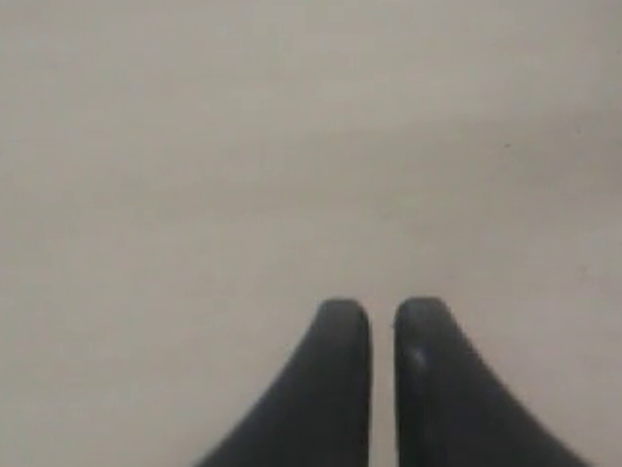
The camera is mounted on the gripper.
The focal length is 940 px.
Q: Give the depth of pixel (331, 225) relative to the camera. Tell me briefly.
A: Approximately 352mm.
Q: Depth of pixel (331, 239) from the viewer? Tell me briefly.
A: Roughly 345mm from the viewpoint.
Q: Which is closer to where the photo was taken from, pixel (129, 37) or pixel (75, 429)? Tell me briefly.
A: Pixel (75, 429) is closer.
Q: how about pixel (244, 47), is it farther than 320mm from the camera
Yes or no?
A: yes
